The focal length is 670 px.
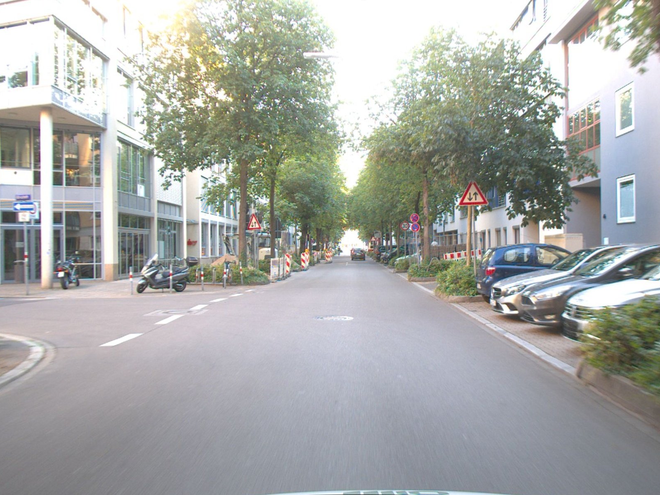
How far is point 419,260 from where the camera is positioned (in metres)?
36.9

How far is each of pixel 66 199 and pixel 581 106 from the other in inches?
877

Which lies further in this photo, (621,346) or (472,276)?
(472,276)

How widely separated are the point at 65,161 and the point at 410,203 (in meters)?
21.6

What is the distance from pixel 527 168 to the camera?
17721mm

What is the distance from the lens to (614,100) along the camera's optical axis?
22.9 metres

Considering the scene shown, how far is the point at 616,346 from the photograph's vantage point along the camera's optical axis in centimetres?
704

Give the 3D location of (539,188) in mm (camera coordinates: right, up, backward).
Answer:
(6329, 1709, -19868)

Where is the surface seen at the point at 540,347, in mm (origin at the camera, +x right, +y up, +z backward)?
(3226, -1466, -10054)

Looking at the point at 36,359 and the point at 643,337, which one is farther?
the point at 36,359

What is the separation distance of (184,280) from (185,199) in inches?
766

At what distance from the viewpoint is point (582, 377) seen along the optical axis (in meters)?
7.85

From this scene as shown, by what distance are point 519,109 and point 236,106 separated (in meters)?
11.7

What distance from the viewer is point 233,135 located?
85.4 feet

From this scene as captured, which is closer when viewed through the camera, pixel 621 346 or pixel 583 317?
pixel 621 346

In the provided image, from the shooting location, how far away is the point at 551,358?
30.1 ft

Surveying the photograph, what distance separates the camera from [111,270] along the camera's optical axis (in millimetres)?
30656

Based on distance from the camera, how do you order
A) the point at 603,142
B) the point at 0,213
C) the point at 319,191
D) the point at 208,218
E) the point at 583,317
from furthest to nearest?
the point at 319,191
the point at 208,218
the point at 0,213
the point at 603,142
the point at 583,317

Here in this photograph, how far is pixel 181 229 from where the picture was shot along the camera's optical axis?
142 ft

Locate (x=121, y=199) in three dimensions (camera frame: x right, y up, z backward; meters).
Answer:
(-9.96, 2.20, -32.33)

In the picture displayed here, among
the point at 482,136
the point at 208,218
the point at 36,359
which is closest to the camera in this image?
the point at 36,359

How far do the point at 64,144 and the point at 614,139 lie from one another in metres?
22.6

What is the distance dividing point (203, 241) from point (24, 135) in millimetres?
21197
